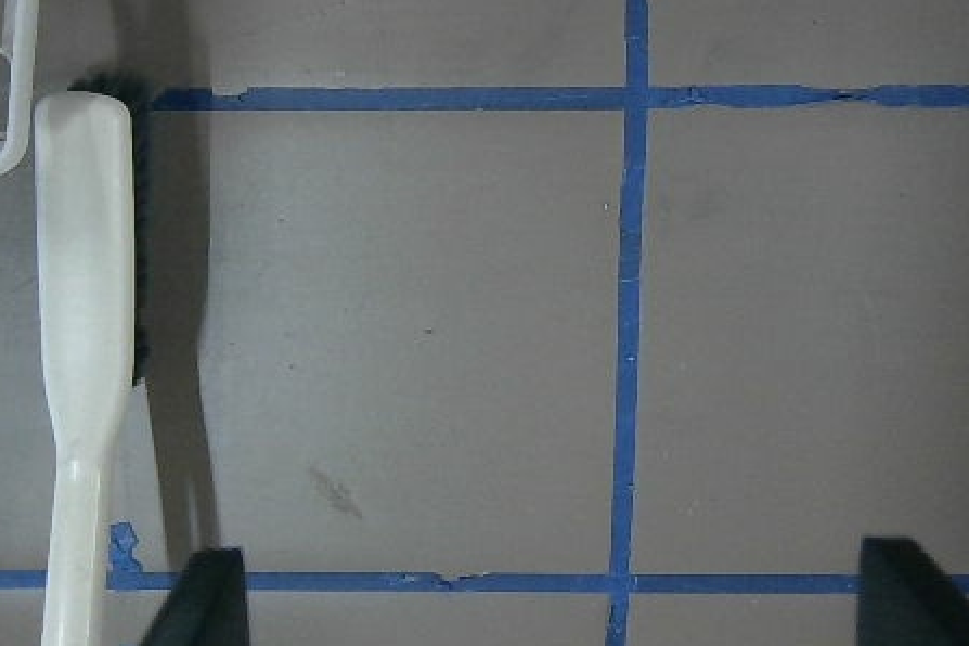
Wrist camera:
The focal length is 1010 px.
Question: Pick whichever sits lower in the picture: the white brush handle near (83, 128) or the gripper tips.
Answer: the gripper tips

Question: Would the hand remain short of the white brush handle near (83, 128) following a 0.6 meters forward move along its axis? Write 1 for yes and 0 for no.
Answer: 0

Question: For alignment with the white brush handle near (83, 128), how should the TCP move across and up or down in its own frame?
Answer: 167 millimeters left, 60 millimeters up

